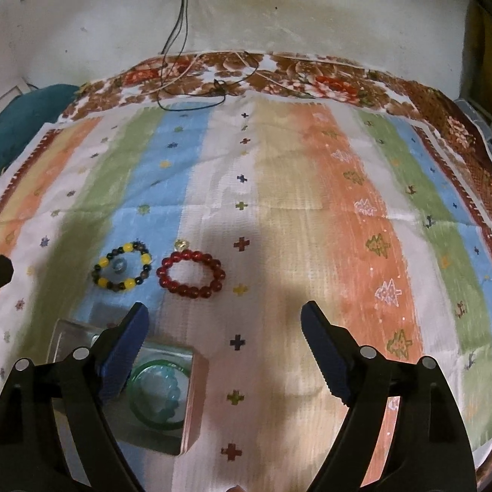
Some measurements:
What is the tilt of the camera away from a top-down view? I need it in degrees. 33
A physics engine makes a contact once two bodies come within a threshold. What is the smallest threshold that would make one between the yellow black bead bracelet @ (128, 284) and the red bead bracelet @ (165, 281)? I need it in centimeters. 1.0
